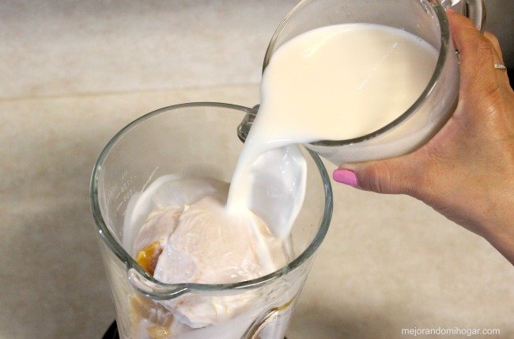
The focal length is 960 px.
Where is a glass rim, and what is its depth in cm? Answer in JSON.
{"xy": [191, 287], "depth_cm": 56.3}
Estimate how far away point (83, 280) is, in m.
0.78
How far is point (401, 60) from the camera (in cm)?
60.6
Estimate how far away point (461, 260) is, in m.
0.84
